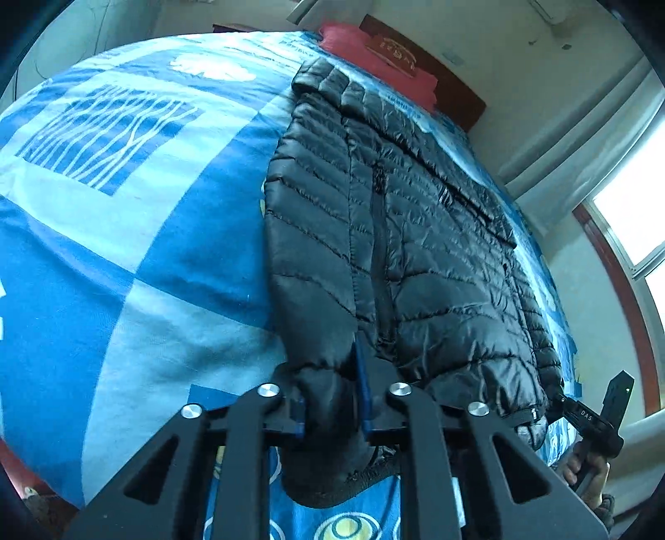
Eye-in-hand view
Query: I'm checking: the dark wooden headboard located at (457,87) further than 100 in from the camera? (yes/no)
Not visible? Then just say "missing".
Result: no
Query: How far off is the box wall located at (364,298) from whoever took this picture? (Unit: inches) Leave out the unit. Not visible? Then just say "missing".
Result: missing
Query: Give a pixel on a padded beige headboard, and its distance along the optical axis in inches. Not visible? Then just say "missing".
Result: missing
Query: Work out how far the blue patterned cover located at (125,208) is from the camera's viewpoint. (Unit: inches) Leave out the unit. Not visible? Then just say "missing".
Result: 4.4
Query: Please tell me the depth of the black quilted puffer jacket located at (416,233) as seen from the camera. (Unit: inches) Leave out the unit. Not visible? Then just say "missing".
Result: 8.5
